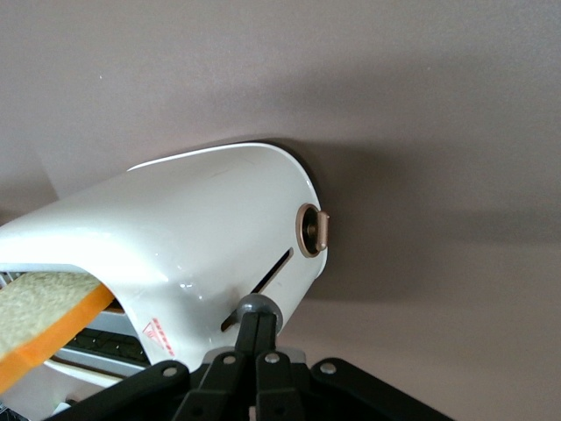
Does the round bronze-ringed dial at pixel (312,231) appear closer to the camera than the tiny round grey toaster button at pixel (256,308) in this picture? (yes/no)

No

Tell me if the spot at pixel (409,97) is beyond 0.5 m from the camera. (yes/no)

No

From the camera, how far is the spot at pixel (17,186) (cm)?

Around 49.6 cm

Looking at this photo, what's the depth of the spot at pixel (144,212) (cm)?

Around 17.1 cm

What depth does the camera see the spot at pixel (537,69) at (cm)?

Around 18.9 cm

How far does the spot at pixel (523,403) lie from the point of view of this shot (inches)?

Around 10.9 in

